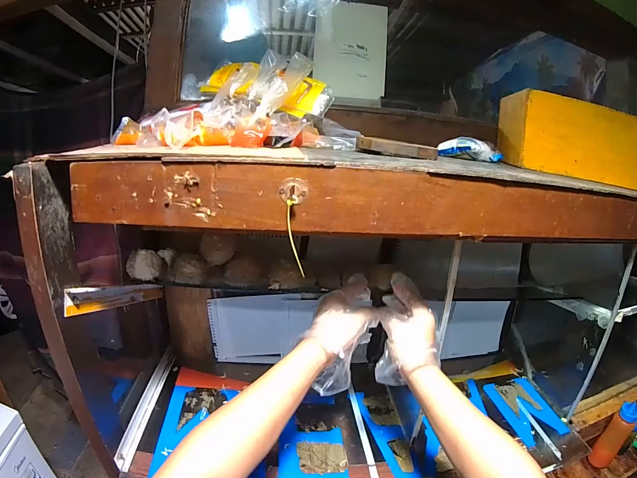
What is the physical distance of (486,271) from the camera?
0.81 metres

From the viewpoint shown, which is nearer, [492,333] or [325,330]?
[325,330]

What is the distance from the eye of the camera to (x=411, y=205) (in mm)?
353

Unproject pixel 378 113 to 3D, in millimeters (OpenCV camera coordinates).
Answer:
(123, -254, 690)

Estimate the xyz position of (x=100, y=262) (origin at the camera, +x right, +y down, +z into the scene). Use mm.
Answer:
(-539, 64, 763)

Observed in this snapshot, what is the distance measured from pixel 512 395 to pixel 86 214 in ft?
2.88

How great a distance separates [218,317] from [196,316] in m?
0.05

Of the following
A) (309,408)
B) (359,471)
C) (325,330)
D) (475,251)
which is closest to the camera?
(325,330)

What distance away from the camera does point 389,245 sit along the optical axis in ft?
2.45

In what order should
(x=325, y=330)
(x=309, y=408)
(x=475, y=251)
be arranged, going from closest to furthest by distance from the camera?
(x=325, y=330), (x=309, y=408), (x=475, y=251)

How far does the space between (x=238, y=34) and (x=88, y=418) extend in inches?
78.55

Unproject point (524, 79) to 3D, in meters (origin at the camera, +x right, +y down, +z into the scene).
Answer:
(1.502, -1.147, 2.091)

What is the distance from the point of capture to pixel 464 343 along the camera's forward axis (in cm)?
84.7

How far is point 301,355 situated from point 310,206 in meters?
0.19

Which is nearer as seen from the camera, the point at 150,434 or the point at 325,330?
the point at 325,330

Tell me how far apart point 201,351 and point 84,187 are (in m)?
0.57

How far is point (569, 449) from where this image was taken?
48.7cm

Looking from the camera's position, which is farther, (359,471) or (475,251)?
(475,251)

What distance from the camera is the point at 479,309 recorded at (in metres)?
0.83

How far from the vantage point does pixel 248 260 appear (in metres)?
0.62

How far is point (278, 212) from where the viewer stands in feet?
1.13

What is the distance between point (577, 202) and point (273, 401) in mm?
442

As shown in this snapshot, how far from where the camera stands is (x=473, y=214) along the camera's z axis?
36.1cm
